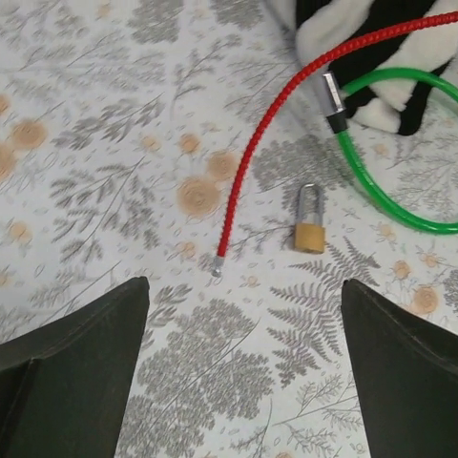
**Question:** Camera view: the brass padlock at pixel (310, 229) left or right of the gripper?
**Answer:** Right, I think.

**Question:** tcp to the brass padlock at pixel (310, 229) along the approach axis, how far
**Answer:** 177 mm.

